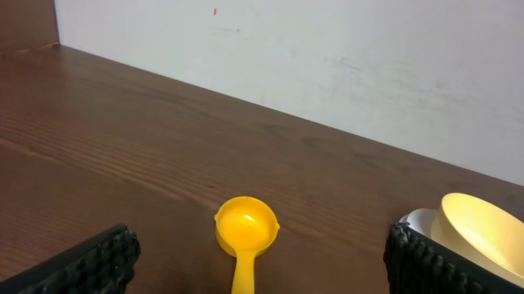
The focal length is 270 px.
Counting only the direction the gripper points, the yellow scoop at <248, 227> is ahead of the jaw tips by 16.2 cm.
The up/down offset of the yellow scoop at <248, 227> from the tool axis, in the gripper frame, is 14.4 cm down.
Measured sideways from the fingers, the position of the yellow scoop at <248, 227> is 1.7 cm to the left.
